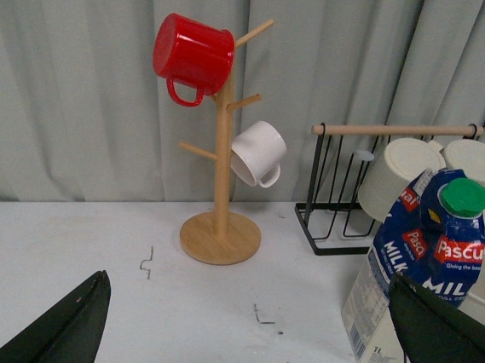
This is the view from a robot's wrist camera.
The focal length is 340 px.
Q: How far left or right of the fingertips is the cup seen at (193, 53)?
A) 3 centimetres to the left
B) 3 centimetres to the right
A: A
Q: How far left or right of the fingertips is the green cap?
A) 18 centimetres to the left
B) 18 centimetres to the right
A: B
Q: How far in front of the end effector tip, along its axis, is the cup seen at (193, 53)?
A) 30 centimetres
B) 123 centimetres
C) 77 centimetres
D) 48 centimetres
A: A
Q: Along the approach vector, what's the offset from the TCP to the green cap?
A) 8 centimetres
B) 14 centimetres
A: B
Q: Tell me whether the cup seen at (193, 53) is above or below the gripper axis in the wrist view, and how far.
A) 3 centimetres up
B) 3 centimetres down
A: A
